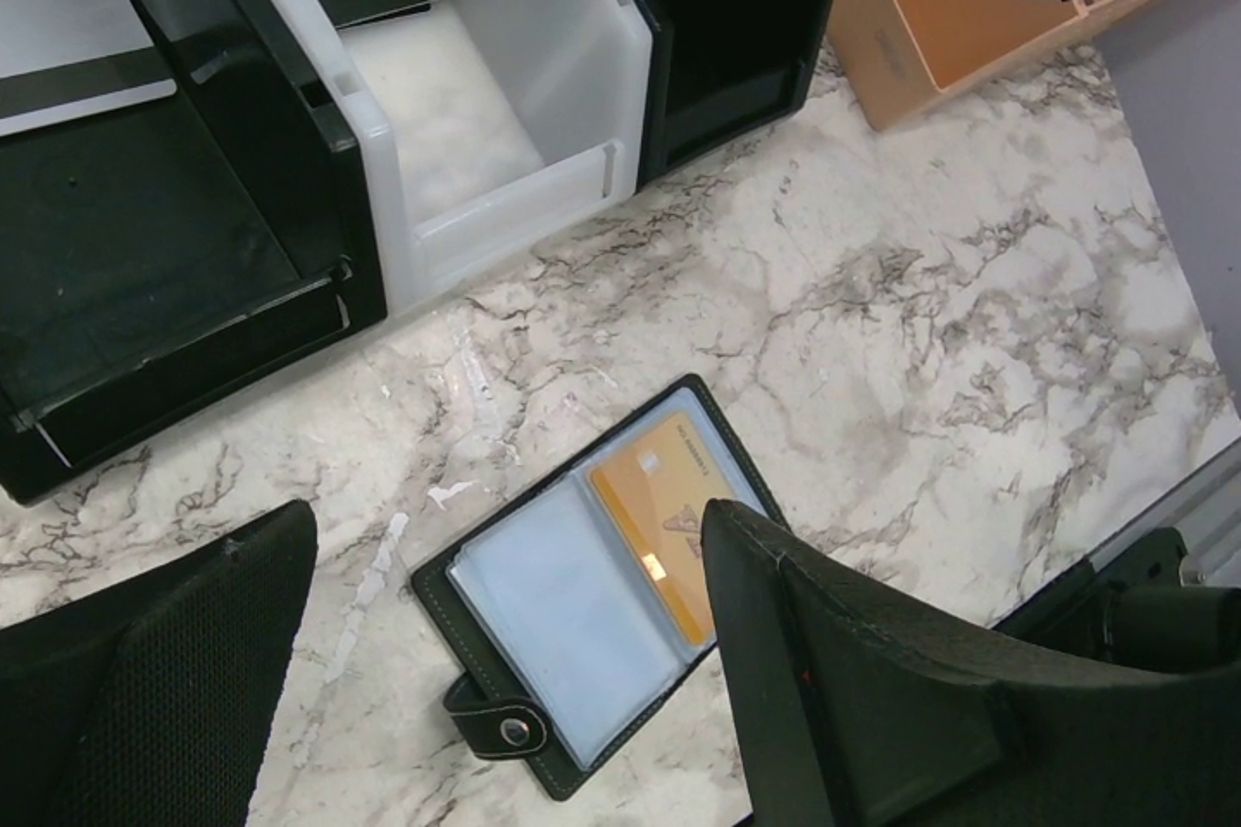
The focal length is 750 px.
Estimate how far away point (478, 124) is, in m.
0.312
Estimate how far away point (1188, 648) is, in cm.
39.2
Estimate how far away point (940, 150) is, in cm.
45.7
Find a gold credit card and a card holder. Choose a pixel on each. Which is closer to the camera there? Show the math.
Gold credit card: at (657, 483), depth ~ 31.3 cm
Card holder: at (535, 593), depth ~ 27.7 cm
Depths: 27.7 < 31.3
Closer: card holder
